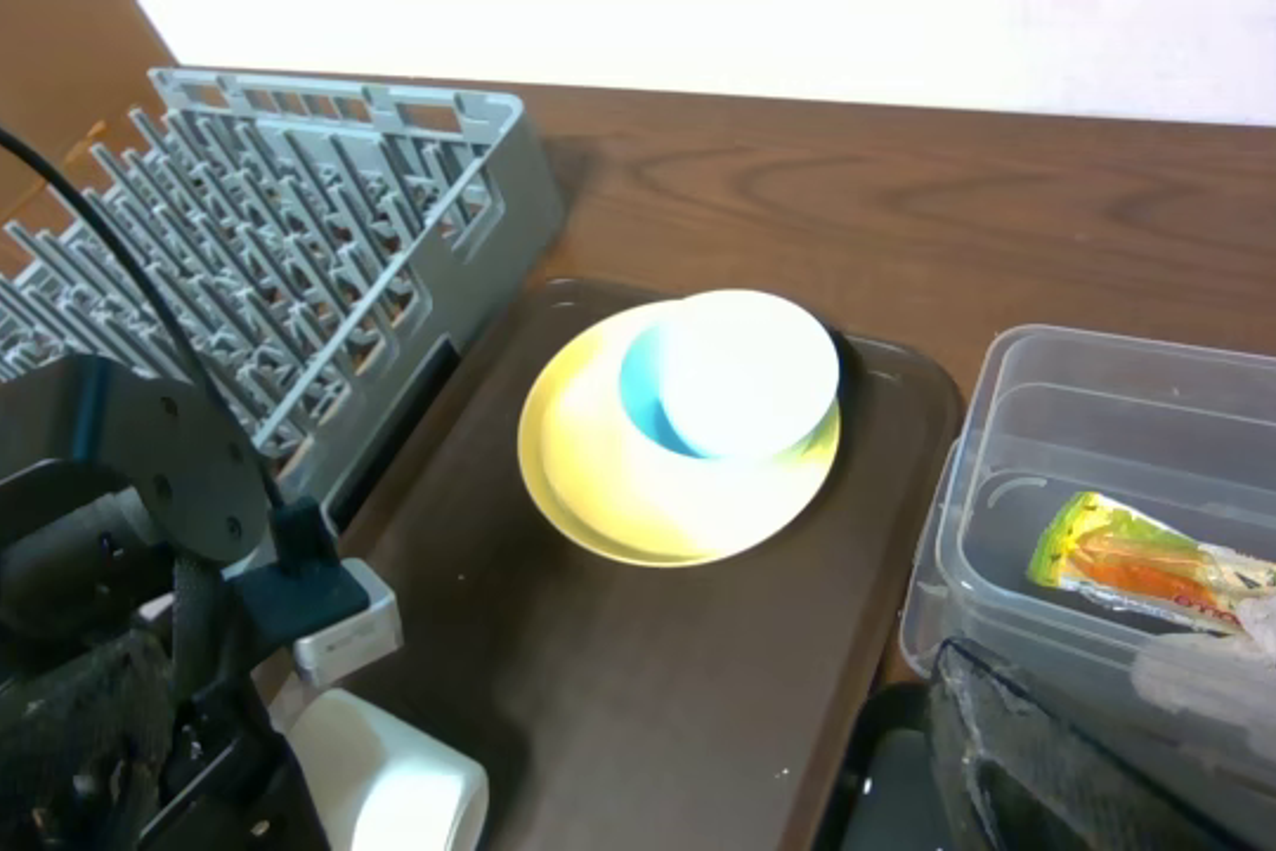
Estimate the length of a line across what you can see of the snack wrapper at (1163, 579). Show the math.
Physical size: about 3.7 cm
Edge pixels: (1153, 612), (1180, 531)
Apparent size = sqrt((1180 - 1153)^2 + (612 - 531)^2) = 85 px
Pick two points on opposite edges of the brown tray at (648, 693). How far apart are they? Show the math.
Physical size: about 30.4 cm
Edge pixels: (374, 492), (877, 658)
Apparent size = sqrt((877 - 374)^2 + (658 - 492)^2) = 530 px
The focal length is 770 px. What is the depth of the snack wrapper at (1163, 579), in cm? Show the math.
Depth = focal length * physical size / apparent size = 770 * 3.7 / 85 = 33.5 cm
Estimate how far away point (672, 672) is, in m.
0.384
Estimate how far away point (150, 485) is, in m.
0.194
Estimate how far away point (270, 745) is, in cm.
26.5
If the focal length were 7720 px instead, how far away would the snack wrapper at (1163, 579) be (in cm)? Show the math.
Depth = focal length * physical size / apparent size = 7720 * 3.7 / 85 = 336.0 cm
